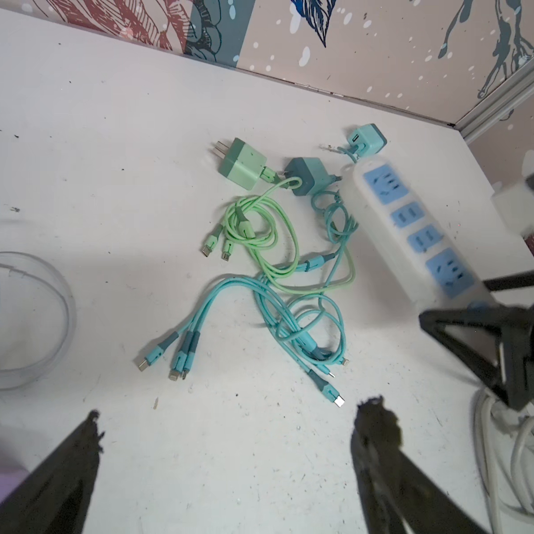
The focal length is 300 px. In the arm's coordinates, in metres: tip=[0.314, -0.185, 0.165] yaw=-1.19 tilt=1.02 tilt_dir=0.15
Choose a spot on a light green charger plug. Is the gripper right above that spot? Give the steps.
Light green charger plug: at (242, 168)
Spot straight below the gripper: (148, 438)
Gap right in the image ≈ 0.072 m
Gap up in the image ≈ 0.249 m
Image right, in the arm's axes = (cos(yaw), sin(yaw)) = (cos(-1.19), sin(-1.19)) = (0.372, -0.928)
Image up, in the arm's axes = (-sin(yaw), cos(yaw)) = (0.928, 0.372)
Move = gap right × image right + gap up × image up = 0.072 × (0.372, -0.928) + 0.249 × (0.928, 0.372) = (0.258, 0.026) m
Target = tip + move = (0.314, -0.185) + (0.258, 0.026) = (0.572, -0.159) m
Length of the move = √(0.258² + 0.026²) = 0.259 m
Lined up (within 0.02 m)? 0.259 ≥ 0.02, so no
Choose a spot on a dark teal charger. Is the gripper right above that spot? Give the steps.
Dark teal charger: at (304, 178)
Spot straight below the gripper: (148, 438)
Gap right in the image ≈ 0.157 m
Gap up in the image ≈ 0.263 m
Image right, in the arm's axes = (cos(yaw), sin(yaw)) = (cos(-1.19), sin(-1.19)) = (0.372, -0.928)
Image up, in the arm's axes = (-sin(yaw), cos(yaw)) = (0.928, 0.372)
Move = gap right × image right + gap up × image up = 0.157 × (0.372, -0.928) + 0.263 × (0.928, 0.372) = (0.302, -0.048) m
Target = tip + move = (0.314, -0.185) + (0.302, -0.048) = (0.616, -0.233) m
Length of the move = √(0.302² + (-0.048)²) = 0.306 m
Lined up (within 0.02 m)? 0.306 ≥ 0.02, so no
